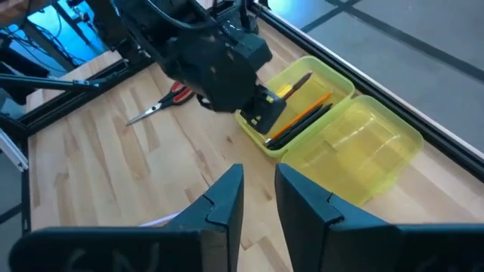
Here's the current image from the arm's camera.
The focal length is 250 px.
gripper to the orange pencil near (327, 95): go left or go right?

Right

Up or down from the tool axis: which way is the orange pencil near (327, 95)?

Down

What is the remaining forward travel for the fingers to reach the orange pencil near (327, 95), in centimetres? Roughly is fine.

41 cm

